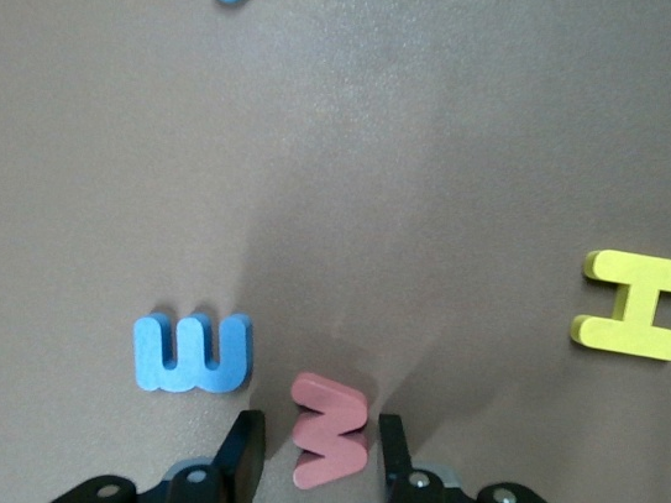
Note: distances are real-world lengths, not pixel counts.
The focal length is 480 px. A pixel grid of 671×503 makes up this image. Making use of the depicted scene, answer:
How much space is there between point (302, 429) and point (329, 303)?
41mm

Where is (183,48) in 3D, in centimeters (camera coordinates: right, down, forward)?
(-4.8, -6.4, 15.5)

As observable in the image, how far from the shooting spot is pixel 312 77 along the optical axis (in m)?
0.15

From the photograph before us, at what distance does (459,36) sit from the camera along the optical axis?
146 millimetres

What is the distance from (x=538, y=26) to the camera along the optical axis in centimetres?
14.4

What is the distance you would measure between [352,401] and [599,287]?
84 mm

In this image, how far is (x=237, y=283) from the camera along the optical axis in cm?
15.6

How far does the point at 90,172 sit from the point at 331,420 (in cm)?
11.2

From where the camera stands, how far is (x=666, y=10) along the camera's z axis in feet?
0.46

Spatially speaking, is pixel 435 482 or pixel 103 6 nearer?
pixel 435 482

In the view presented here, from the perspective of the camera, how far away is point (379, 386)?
0.503 ft

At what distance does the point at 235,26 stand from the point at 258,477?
0.483ft

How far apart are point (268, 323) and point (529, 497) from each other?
89 mm

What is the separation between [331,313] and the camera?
0.504ft

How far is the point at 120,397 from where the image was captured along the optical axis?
0.532 feet

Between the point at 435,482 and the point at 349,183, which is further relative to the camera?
the point at 349,183

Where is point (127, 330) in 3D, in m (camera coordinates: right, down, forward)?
(-0.070, 0.027, 0.161)

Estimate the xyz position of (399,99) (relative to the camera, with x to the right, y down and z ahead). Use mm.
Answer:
(20, -47, 149)

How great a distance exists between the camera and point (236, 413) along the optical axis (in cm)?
15.8

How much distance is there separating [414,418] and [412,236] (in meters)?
0.06
